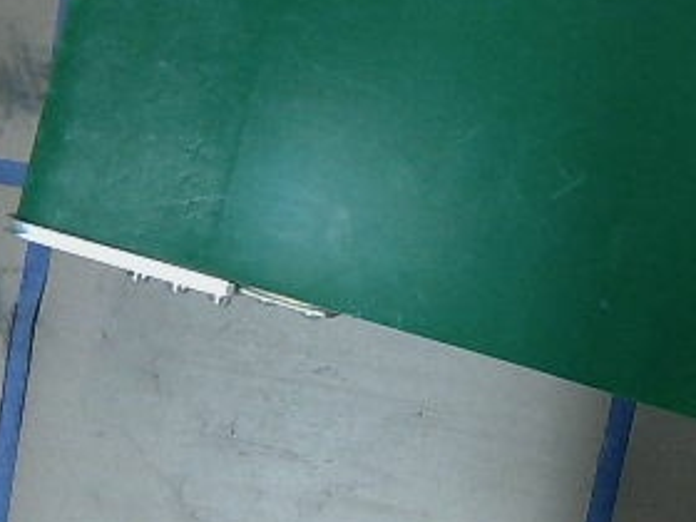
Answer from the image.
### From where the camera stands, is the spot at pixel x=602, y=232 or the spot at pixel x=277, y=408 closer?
The spot at pixel x=602, y=232.

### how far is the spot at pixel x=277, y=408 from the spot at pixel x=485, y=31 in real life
18 cm.

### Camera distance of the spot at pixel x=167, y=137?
40 cm.

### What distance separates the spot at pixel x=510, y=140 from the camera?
38 cm.

